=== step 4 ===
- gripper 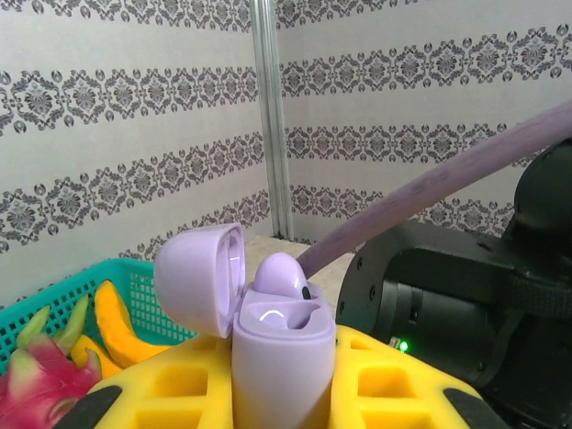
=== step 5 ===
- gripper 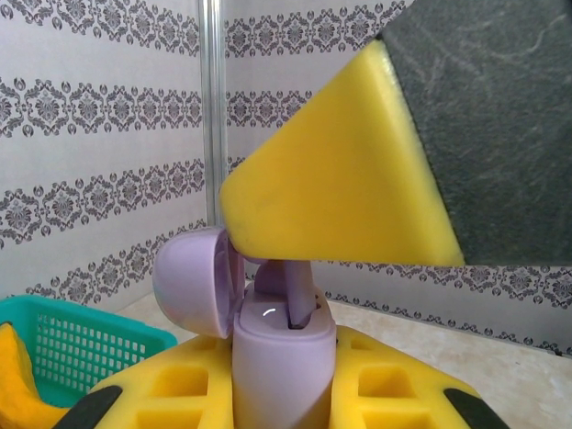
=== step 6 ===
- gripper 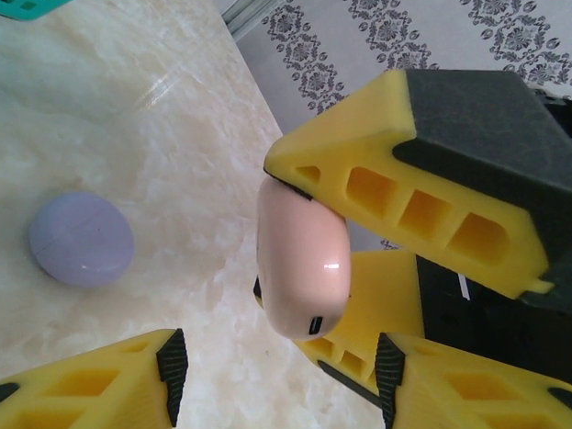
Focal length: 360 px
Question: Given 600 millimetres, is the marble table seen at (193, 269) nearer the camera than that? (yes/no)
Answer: yes

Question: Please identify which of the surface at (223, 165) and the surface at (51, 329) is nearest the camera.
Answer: The surface at (51, 329) is the nearer one.

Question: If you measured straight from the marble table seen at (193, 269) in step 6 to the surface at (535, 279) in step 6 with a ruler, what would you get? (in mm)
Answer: Looks like 216 millimetres.

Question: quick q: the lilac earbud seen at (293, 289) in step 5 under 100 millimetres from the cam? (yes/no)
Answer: yes

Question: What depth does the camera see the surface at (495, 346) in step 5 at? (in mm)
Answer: Estimated at 542 millimetres.

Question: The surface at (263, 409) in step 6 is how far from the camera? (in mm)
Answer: Close to 241 millimetres.

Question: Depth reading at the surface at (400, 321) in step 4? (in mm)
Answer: Roughly 146 millimetres from the viewpoint.

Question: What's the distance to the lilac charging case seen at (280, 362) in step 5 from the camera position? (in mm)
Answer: Its depth is about 61 millimetres.

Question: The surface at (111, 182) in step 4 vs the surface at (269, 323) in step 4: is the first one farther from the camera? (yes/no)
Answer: yes

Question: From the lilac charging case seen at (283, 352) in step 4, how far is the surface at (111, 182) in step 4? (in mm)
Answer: It comes to 547 millimetres.

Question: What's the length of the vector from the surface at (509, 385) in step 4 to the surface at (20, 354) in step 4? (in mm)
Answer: Straight line: 376 millimetres.

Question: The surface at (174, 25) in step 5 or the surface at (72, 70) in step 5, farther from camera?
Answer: It's the surface at (174, 25) in step 5.

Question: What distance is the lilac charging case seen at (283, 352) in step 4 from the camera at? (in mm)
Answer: It's roughly 61 millimetres from the lens.

